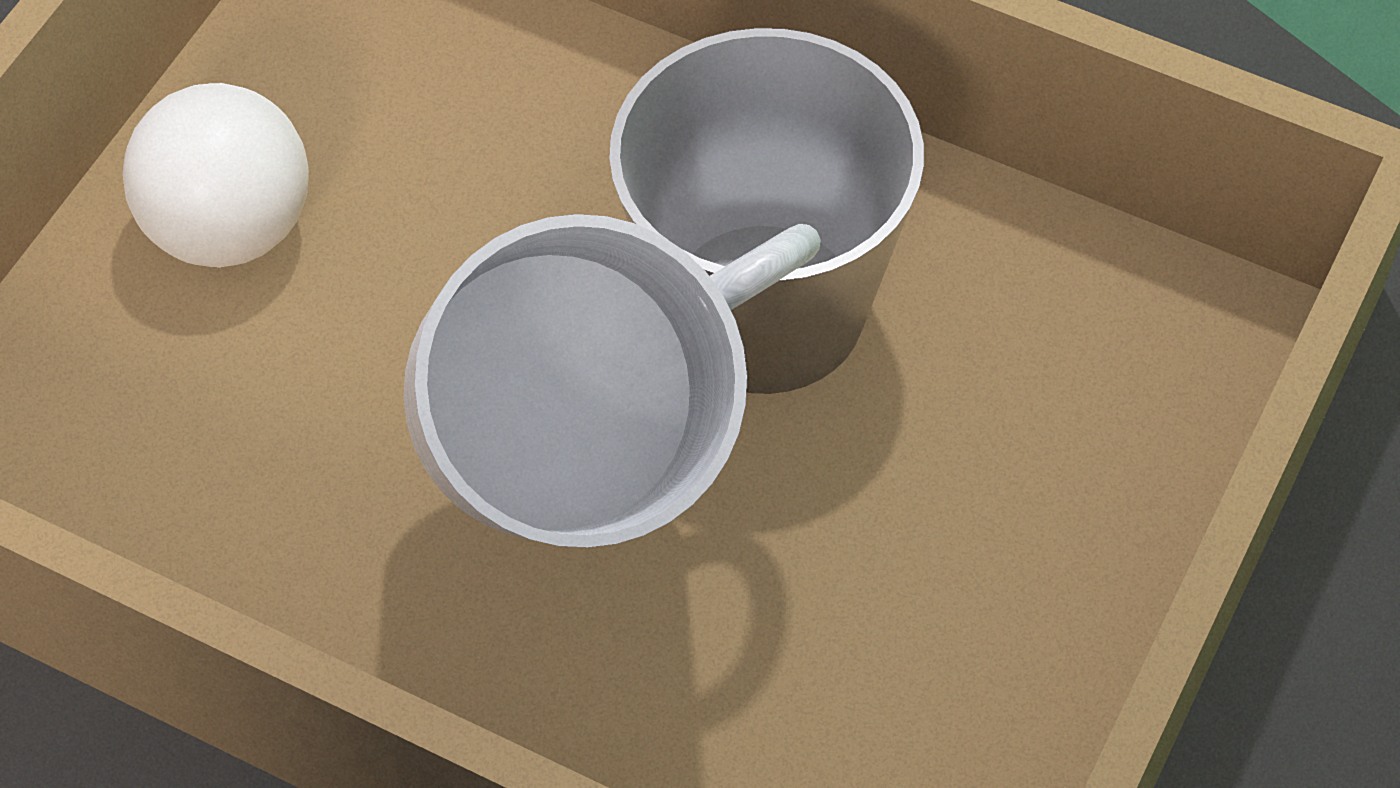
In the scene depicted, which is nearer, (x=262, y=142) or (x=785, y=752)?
(x=785, y=752)

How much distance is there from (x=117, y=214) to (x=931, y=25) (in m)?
0.266

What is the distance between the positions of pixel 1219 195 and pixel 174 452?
32.9 cm

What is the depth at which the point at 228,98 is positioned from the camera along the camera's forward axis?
0.839 meters

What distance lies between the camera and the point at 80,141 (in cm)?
87.9

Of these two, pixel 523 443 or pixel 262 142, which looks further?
pixel 262 142

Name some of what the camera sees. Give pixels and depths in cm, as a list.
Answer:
- cup [769, 169]: 85.4 cm

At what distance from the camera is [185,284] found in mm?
868

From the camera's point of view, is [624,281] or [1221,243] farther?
[1221,243]

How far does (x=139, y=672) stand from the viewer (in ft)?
2.512

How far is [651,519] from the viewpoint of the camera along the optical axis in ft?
2.269

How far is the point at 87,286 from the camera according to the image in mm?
867

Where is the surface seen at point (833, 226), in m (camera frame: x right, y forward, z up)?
(0.042, 0.860, 0.052)

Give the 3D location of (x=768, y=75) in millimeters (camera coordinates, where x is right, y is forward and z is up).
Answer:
(21, 825, 95)

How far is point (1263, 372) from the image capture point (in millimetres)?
847

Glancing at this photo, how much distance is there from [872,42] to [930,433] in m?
0.129

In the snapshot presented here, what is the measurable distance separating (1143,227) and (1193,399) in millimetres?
65

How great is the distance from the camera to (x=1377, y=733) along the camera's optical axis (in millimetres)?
786
